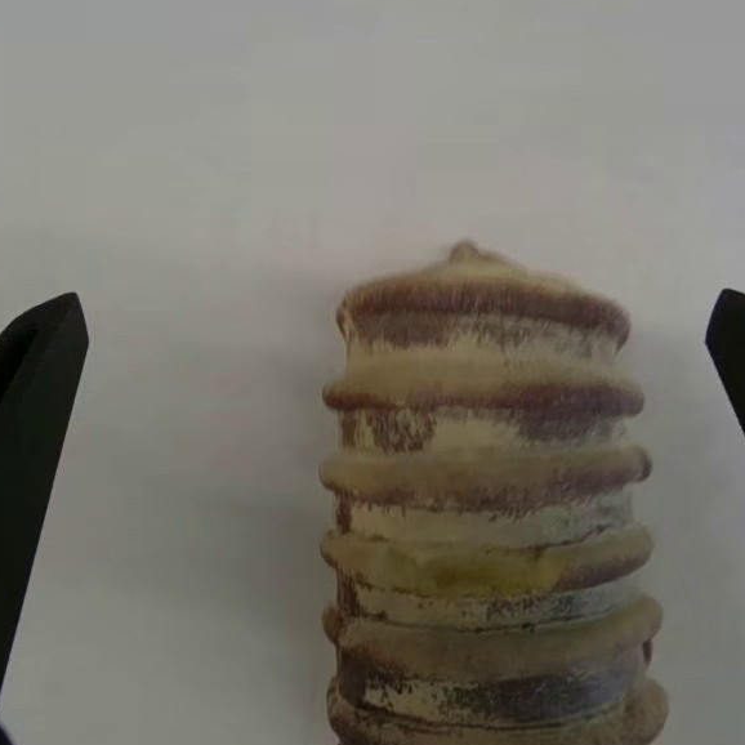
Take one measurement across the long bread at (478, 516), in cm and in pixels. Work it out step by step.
Real span ~ 5.8 cm
Opposite edges: (332, 521), (632, 511)
Span in pixels = sqrt((632 - 332)**2 + (521 - 511)**2) = 300 px
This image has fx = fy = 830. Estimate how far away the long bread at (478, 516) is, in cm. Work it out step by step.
Distance from the camera = focal length * real span / span in pixels = 830 * 5.8 / 300 = 16.0 cm
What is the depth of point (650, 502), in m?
0.188
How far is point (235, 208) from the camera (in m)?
0.202
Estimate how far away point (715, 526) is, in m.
0.186
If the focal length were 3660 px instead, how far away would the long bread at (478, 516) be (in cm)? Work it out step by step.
Distance from the camera = focal length * real span / span in pixels = 3660 * 5.8 / 300 = 70.8 cm
